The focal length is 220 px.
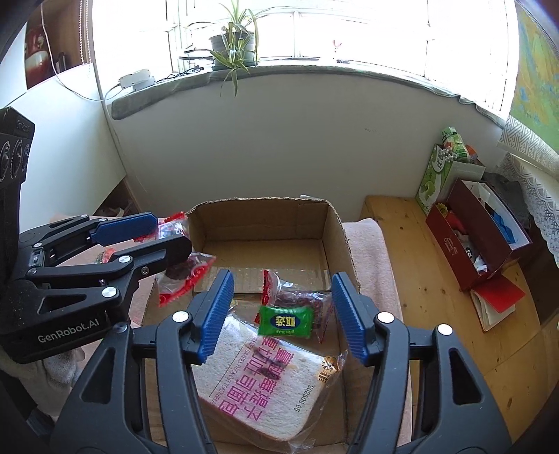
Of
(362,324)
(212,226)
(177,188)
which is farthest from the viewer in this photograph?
(177,188)

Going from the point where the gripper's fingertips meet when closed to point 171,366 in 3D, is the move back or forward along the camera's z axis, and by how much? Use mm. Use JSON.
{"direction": "back", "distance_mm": 81}

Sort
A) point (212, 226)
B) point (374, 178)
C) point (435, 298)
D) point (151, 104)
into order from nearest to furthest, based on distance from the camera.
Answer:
point (212, 226) < point (435, 298) < point (151, 104) < point (374, 178)

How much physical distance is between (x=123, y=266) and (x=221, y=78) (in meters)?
0.587

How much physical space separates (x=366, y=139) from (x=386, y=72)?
229 mm

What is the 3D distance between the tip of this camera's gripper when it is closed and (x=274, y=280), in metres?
0.070

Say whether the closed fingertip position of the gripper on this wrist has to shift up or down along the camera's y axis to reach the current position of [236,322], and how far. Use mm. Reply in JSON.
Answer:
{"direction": "down", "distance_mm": 49}

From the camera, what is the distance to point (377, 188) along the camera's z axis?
0.722 m

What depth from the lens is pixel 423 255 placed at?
539mm

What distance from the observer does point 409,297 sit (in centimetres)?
45.2

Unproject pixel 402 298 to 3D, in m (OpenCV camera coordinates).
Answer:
(0.307, 0.197, 0.454)

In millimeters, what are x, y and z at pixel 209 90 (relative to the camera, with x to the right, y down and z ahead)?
(-203, -370, 513)

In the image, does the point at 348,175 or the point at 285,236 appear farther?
the point at 348,175

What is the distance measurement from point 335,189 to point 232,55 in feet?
1.775

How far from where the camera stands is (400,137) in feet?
1.897

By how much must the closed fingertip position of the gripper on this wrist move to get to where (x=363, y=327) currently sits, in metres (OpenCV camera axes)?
(0.030, 0.004, -0.059)

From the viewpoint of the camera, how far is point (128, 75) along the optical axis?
48.3cm

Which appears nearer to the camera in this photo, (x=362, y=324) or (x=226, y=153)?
(x=362, y=324)

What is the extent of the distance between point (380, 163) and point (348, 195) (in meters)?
0.167

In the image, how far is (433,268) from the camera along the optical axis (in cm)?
50.1

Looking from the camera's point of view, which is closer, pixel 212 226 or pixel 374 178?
pixel 212 226

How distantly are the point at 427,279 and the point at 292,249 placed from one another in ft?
1.524

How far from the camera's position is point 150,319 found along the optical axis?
0.477 feet

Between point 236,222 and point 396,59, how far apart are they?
1.431m

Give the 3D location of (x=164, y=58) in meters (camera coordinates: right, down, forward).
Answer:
(-0.706, -0.978, 0.884)

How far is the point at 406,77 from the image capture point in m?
0.453

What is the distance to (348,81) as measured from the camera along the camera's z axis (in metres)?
0.481
